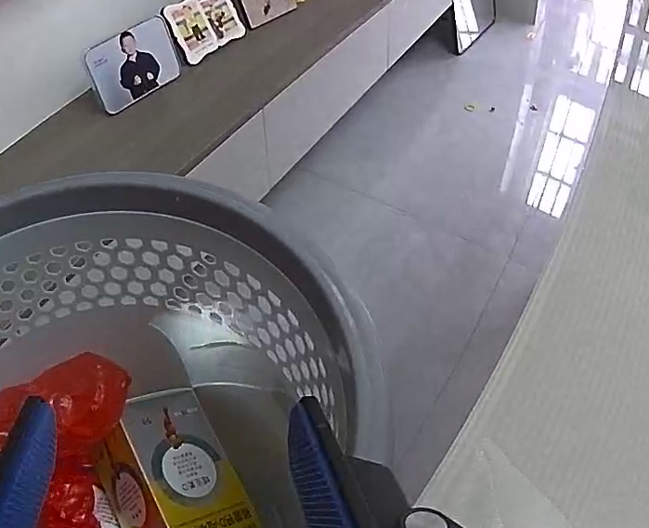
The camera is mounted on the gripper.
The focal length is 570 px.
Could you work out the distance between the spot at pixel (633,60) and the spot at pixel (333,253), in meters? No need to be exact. ~0.90 m
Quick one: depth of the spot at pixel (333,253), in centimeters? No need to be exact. 120 cm.
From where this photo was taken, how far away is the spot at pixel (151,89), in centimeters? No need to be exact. Depth: 92 cm.
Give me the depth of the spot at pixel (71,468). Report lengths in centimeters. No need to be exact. I'd estimate 34 cm.
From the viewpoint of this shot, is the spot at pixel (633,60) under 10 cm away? no
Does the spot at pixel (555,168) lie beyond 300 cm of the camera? no
